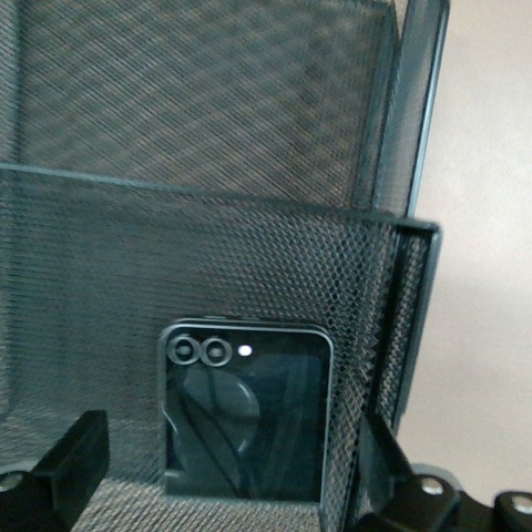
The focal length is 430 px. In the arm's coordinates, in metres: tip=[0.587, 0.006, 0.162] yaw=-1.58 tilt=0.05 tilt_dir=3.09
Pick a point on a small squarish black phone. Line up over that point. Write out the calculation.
Small squarish black phone: at (247, 412)
Going straight down, the gripper lands at: (241, 396)
Gap right in the image ≈ 0.002 m
Gap up in the image ≈ -0.008 m
Image right, in the arm's axes = (cos(yaw), sin(yaw)) = (cos(-1.58), sin(-1.58)) = (-0.009, -1.000)
Image up, in the arm's axes = (-sin(yaw), cos(yaw)) = (1.000, -0.009)
Move = gap right × image right + gap up × image up = 0.002 × (-0.009, -1.000) + (-0.008) × (1.000, -0.009) = (-0.008, -0.002) m
New position = tip + move = (0.587, 0.006) + (-0.008, -0.002) = (0.579, 0.004) m
Distance to move = √((-0.008)² + (-0.002)²) = 0.008 m
Lined up to begin with (within 0.02 m)? 0.008 < 0.02, so yes
